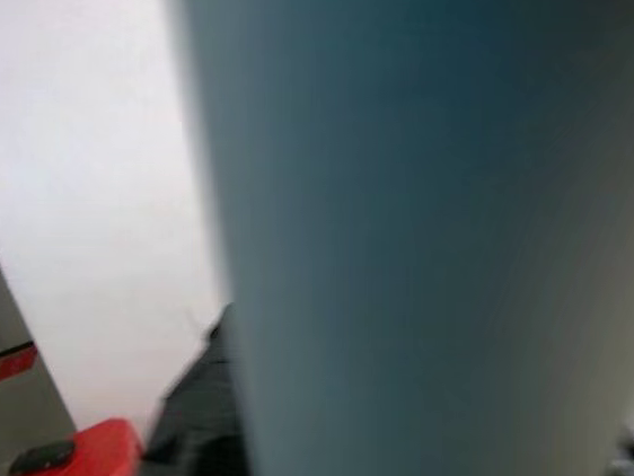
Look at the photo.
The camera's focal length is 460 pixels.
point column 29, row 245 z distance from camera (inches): 32
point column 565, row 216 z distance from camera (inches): 2
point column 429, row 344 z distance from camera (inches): 2
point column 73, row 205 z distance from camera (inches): 32
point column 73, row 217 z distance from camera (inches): 32
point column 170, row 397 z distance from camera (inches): 3
